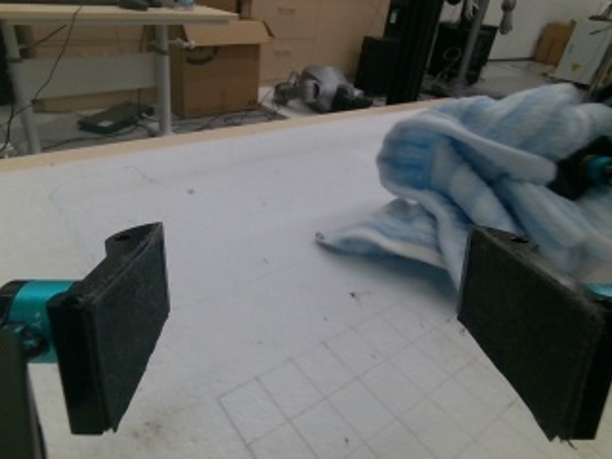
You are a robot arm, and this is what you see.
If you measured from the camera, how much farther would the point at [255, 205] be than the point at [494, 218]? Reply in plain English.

7.0 cm behind.

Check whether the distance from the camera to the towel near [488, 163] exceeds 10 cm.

Yes.

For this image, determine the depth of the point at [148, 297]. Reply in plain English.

Roughly 8.7 cm from the viewpoint.

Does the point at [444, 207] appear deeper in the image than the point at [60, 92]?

No.

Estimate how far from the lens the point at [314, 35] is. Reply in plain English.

Its depth is about 285.1 cm.

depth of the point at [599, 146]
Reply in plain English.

The depth is 24.5 cm.

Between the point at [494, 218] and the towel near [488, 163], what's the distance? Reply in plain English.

Roughly 3.2 cm.

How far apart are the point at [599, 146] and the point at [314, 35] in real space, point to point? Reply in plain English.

They're about 290.7 cm apart.

